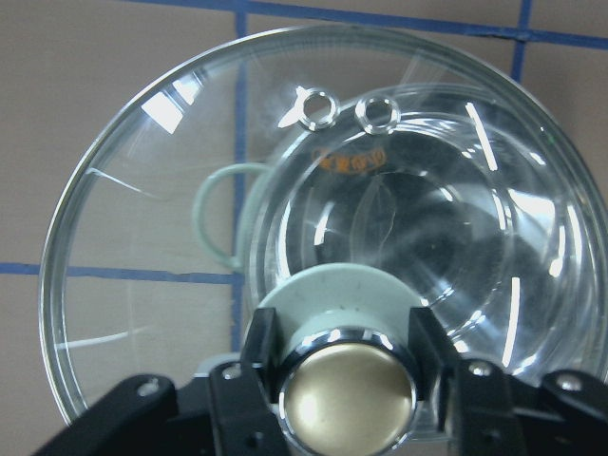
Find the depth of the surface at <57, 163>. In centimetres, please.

It's 38.5 centimetres away.

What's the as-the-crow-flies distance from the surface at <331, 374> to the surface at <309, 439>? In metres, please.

About 0.021 metres apart.

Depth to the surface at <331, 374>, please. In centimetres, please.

13.0 centimetres from the camera.

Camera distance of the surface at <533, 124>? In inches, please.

8.1 inches or so.

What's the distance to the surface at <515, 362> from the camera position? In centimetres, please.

It's about 22.5 centimetres away.

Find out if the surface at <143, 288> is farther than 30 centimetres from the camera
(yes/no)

yes

